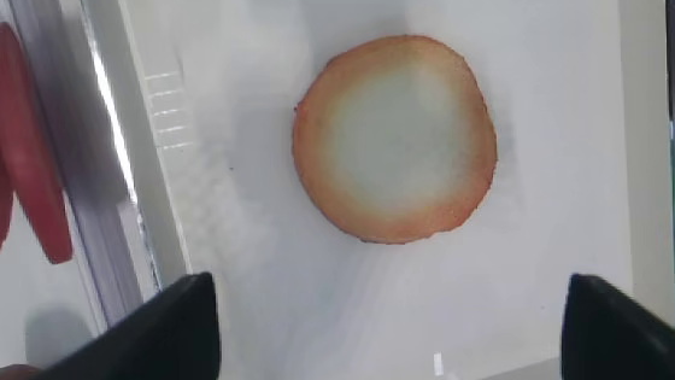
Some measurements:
If the tomato slice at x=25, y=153 were picked up and set down at the tray at x=365, y=350, it would have traveled across the image to the right.
Considering only the image's vertical axis, the way the tray at x=365, y=350 lies from the tomato slice is down.
Relative to the tray at x=365, y=350, the tomato slice in camera depth is closer.
